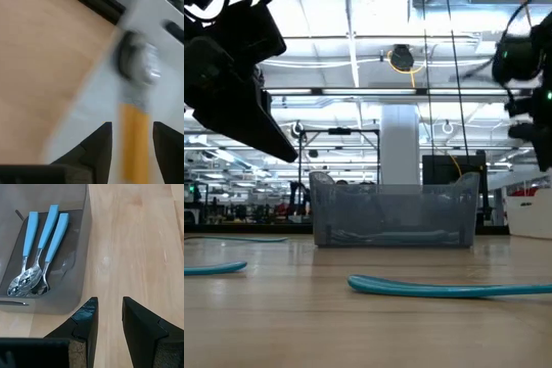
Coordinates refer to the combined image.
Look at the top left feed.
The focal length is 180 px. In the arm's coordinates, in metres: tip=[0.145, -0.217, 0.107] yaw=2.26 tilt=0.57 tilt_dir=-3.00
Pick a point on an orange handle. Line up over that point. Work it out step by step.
Orange handle: at (134, 130)
Going straight down, the gripper lands at: (94, 123)
Gap right in the image: about 0.053 m
Gap up in the image: about -0.008 m
Image right, in the arm's axes = (cos(yaw), sin(yaw)) = (cos(2.26), sin(2.26)) = (-0.636, 0.772)
Image up, in the arm's axes = (-sin(yaw), cos(yaw)) = (-0.772, -0.636)
Move = gap right * image right + gap up * image up = 0.053 * (-0.636, 0.772) + (-0.008) * (-0.772, -0.636) = (-0.028, 0.046) m
Target = tip + move = (0.145, -0.217) + (-0.028, 0.046) = (0.117, -0.171) m
Length of the move = sqrt((-0.028)^2 + 0.046^2) = 0.054 m
Lined up before moving (within 0.02 m)? 0.054 >= 0.02, so no
